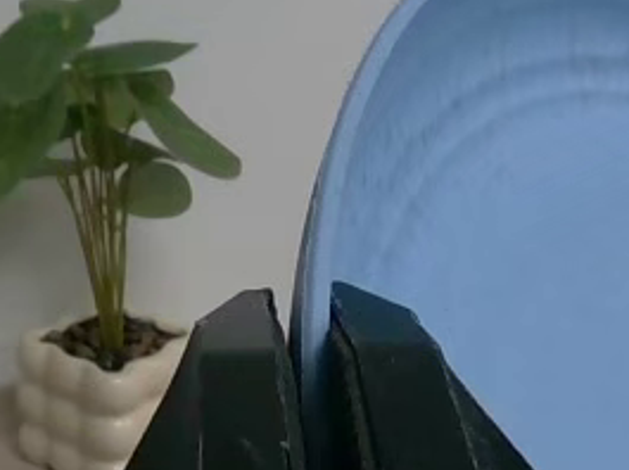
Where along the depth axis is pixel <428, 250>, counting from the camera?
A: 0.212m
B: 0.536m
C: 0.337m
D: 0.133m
D
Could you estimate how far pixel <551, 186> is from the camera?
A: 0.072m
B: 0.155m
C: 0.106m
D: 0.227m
B
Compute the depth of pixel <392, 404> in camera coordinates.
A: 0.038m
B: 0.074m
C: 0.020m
B
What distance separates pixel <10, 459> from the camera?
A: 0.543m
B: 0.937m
A
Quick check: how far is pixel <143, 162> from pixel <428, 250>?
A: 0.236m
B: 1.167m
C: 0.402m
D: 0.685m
C
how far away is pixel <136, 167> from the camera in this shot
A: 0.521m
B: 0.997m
A
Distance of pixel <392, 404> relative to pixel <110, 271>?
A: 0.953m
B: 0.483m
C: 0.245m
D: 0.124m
B
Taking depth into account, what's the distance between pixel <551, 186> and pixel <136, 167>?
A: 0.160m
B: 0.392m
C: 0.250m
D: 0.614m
B
